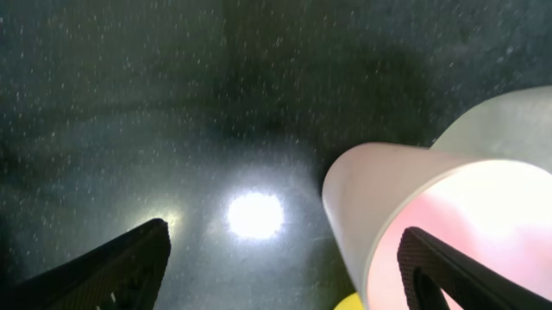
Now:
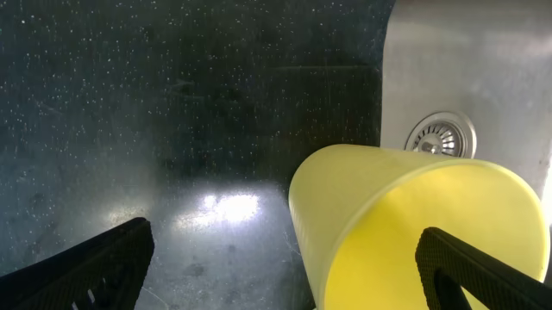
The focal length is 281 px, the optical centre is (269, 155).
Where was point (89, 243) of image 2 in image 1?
on the gripper
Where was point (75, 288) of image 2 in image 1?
on the gripper
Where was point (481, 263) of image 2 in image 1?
on the gripper
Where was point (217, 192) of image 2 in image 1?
out of view
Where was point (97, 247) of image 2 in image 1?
on the gripper
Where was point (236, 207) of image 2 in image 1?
out of view
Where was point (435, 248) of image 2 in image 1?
on the gripper
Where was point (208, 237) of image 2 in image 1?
out of view
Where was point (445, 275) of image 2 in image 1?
on the gripper
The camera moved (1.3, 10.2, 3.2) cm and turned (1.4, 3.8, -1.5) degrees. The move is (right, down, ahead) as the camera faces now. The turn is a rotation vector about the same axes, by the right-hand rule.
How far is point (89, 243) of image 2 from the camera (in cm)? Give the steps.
Match in image 1: it moves with the camera, so can't triangulate
Depth by eye ≈ 7.5 cm
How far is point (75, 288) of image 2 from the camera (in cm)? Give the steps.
Match in image 1: it moves with the camera, so can't triangulate
Depth by eye ≈ 6.2 cm
